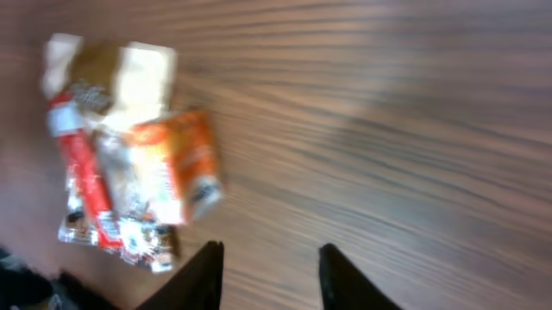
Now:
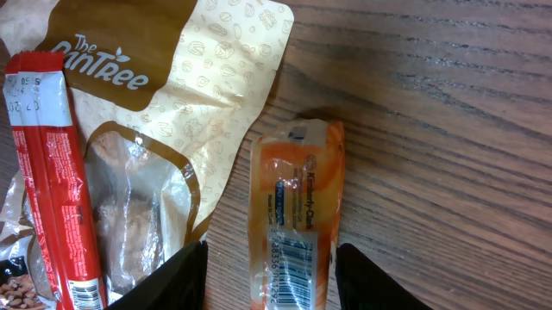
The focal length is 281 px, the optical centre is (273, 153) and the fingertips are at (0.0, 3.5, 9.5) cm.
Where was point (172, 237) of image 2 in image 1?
[138, 183]
